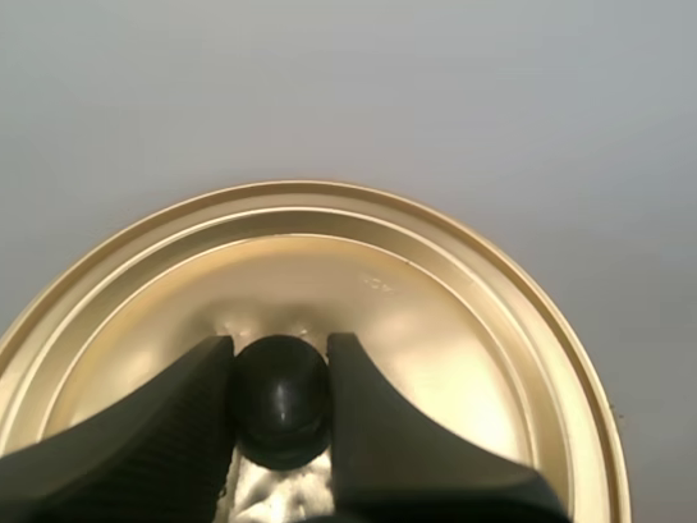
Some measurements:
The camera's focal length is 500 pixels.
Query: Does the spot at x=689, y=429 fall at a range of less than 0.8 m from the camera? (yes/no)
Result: yes
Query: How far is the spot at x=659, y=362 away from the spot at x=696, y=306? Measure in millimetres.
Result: 44
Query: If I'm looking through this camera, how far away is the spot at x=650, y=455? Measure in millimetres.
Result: 376
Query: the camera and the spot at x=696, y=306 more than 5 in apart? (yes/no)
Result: yes
